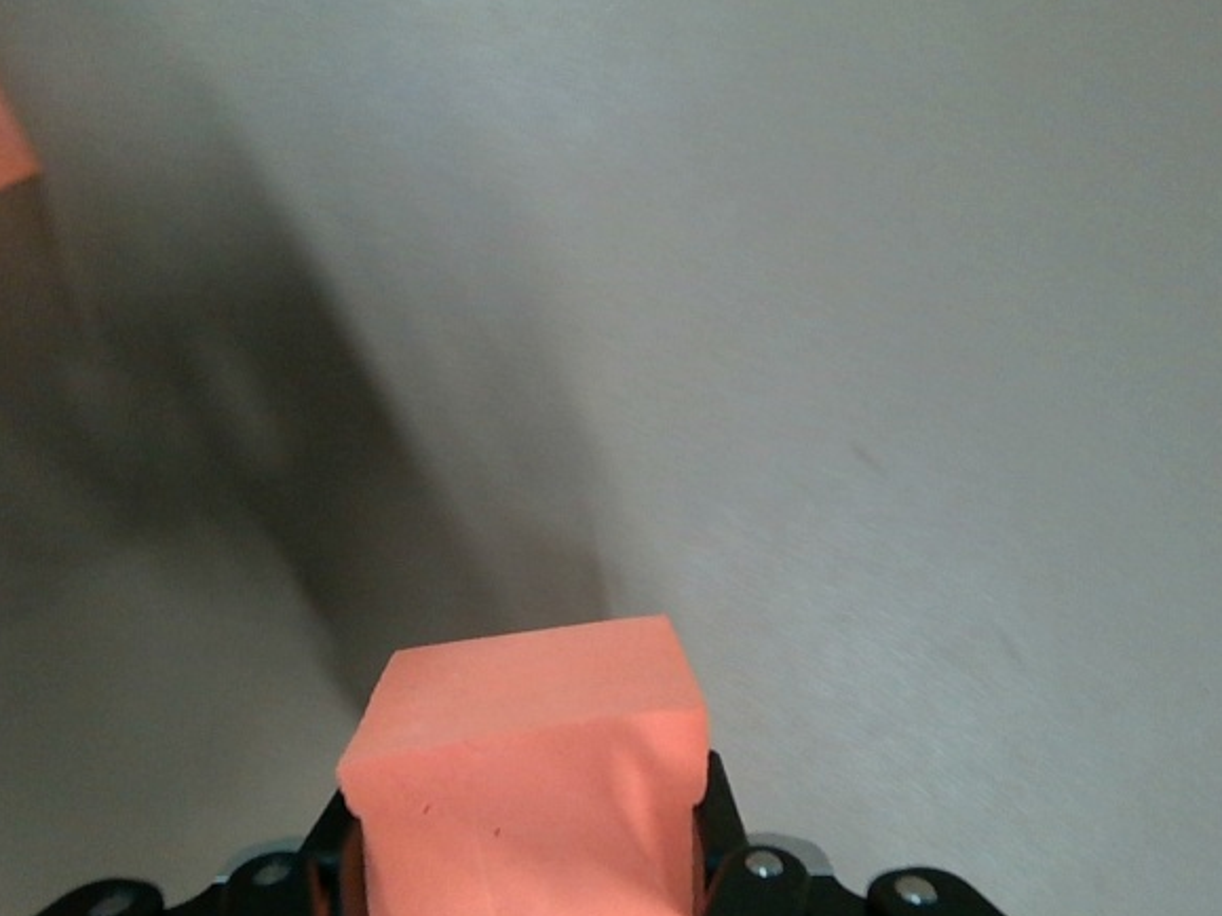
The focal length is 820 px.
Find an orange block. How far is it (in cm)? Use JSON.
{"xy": [526, 771], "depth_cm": 12.9}
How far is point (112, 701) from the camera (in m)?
0.231
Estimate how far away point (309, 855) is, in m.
0.119
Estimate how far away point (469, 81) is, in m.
0.218
